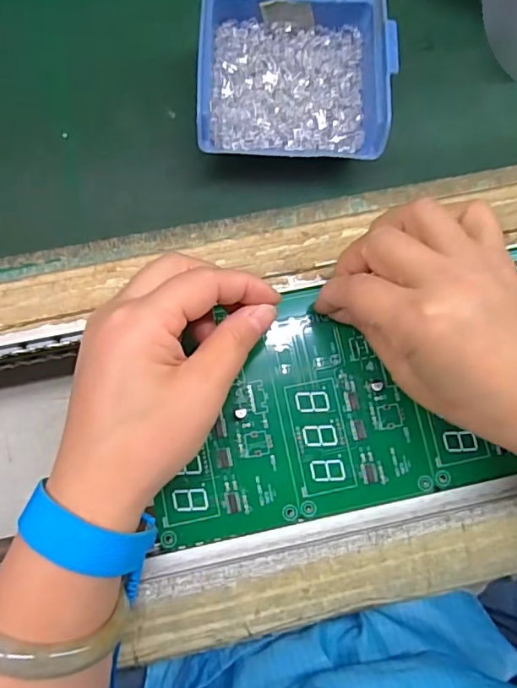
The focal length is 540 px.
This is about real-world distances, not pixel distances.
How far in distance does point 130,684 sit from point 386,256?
39.0cm

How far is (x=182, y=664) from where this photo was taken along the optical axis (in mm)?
421

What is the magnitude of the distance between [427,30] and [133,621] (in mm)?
381

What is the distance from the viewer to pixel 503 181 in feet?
1.05

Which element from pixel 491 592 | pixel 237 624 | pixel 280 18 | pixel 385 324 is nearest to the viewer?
pixel 385 324

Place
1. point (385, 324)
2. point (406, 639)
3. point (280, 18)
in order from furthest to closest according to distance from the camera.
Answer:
1. point (406, 639)
2. point (280, 18)
3. point (385, 324)

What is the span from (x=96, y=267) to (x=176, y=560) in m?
0.16

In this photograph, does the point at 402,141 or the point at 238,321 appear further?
the point at 402,141

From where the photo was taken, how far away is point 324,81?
31.0 cm

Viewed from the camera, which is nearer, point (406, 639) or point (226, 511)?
point (226, 511)

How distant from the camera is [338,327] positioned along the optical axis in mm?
310

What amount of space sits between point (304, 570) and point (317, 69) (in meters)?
0.28

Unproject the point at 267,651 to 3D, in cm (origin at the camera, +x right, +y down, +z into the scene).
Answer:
(0.6, 20.7, 37.3)

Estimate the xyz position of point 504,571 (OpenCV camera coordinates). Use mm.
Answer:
(127, 117, 285)

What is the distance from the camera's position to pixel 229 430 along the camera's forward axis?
0.30m

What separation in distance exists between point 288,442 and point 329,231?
122 mm

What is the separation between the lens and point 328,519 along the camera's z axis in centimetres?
29.1

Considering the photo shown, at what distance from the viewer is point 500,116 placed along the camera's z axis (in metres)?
0.33

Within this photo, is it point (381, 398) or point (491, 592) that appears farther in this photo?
point (491, 592)

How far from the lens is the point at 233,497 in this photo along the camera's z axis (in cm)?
29.2

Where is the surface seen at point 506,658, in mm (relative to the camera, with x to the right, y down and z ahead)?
(172, 217, 385)

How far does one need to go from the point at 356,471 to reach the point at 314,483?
2.4 centimetres

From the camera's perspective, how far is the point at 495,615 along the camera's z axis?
1.488 ft
